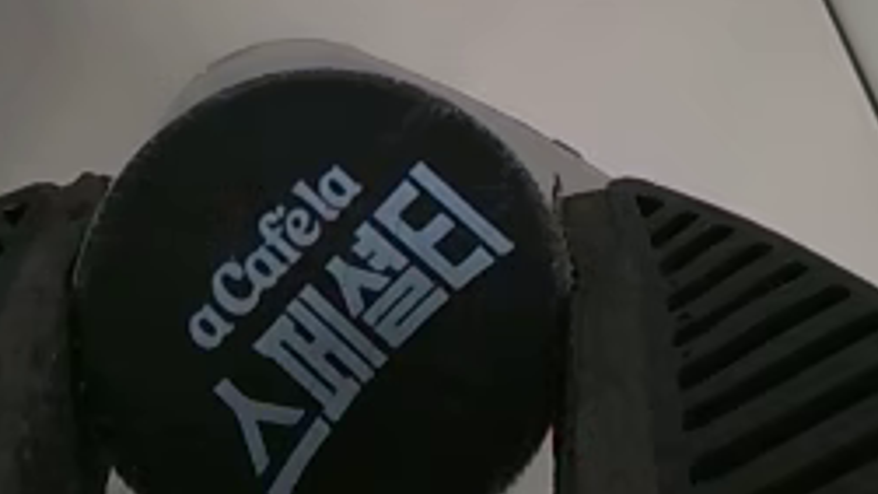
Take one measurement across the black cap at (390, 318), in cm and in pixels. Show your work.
True span ≈ 3.6 cm
Opposite edges: (78, 318), (561, 318)
Apparent span = 561 - 78 = 483 px
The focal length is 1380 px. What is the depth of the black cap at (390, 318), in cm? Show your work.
Distance from the camera = focal length * true span / apparent span = 1380 * 3.6 / 483 = 10.3 cm
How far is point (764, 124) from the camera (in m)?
0.33
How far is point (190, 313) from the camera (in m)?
0.10
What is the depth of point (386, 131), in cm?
10.2
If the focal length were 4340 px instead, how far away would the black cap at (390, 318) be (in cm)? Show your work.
Distance from the camera = focal length * true span / apparent span = 4340 * 3.6 / 483 = 32.3 cm
